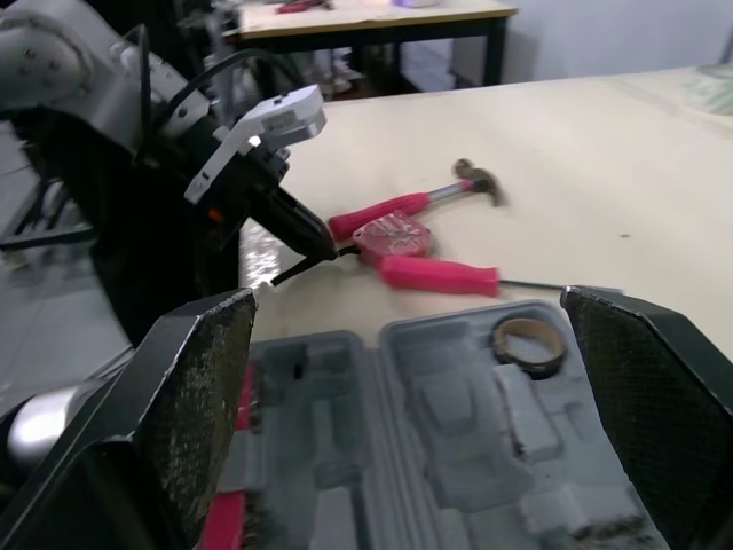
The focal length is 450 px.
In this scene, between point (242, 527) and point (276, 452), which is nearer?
point (242, 527)

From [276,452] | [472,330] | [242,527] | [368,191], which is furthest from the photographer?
[368,191]

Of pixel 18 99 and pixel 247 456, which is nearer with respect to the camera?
pixel 247 456

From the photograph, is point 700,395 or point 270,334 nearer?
point 700,395

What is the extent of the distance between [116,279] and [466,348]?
71.9cm

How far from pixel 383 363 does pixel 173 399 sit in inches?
7.91

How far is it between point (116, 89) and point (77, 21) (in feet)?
0.136

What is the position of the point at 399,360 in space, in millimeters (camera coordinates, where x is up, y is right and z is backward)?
(-49, 19, -266)

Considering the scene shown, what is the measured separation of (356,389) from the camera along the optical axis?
0.824 ft

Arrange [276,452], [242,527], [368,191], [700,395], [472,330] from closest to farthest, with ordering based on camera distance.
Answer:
[700,395], [242,527], [276,452], [472,330], [368,191]

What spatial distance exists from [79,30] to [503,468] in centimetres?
34.5

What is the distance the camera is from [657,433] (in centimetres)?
6.9

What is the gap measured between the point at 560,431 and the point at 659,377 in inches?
6.88

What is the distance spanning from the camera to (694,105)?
0.589 metres

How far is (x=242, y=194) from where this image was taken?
0.981ft

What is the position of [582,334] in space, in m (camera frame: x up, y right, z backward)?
(-0.012, 0.046, -0.095)

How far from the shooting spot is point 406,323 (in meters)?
0.276

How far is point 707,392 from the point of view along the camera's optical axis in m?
0.060

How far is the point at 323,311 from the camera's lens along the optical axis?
1.050 ft

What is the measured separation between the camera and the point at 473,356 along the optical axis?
267 millimetres

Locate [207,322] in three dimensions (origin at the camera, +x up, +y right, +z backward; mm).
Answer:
(-7, -26, -74)

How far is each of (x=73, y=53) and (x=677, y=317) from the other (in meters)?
0.330

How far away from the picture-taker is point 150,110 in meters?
0.294
